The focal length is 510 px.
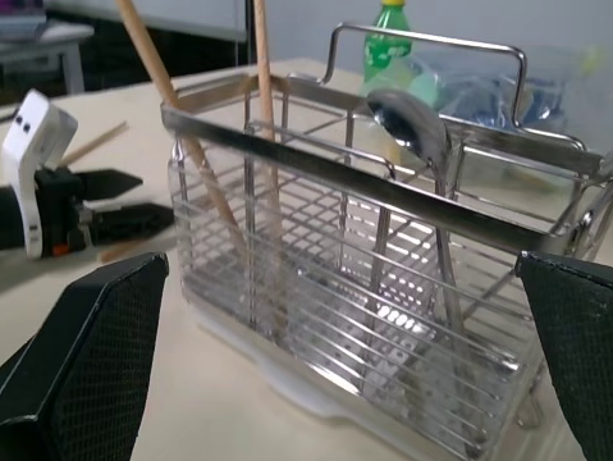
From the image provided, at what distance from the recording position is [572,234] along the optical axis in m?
0.161

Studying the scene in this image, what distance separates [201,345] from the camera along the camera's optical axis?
0.307m

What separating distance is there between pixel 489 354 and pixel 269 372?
5.02 inches

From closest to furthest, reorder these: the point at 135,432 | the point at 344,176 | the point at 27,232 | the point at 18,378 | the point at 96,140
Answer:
the point at 18,378
the point at 135,432
the point at 344,176
the point at 27,232
the point at 96,140

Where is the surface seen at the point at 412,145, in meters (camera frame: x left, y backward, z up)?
(-0.046, -0.225, 0.037)

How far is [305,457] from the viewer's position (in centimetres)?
24.4

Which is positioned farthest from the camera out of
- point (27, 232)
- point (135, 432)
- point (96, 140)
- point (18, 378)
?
point (96, 140)

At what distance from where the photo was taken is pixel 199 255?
0.959 ft

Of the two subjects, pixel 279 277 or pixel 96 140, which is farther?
pixel 96 140

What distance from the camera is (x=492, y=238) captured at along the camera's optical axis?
16.3 cm

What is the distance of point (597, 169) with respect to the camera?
8.05 inches

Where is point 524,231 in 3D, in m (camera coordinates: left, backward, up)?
(-0.065, -0.157, 0.000)

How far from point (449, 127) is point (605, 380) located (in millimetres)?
174

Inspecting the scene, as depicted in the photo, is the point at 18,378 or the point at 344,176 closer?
the point at 18,378

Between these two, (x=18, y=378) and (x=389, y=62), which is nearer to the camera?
(x=18, y=378)

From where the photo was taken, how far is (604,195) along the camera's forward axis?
177mm

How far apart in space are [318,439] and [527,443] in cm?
10.7

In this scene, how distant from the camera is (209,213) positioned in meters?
0.269

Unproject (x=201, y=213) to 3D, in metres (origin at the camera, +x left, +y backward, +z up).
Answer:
(0.057, -0.273, 0.009)

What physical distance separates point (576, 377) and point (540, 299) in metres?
0.016

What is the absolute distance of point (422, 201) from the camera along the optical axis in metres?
0.171

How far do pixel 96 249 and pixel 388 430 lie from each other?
0.857ft

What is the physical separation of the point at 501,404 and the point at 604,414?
137mm
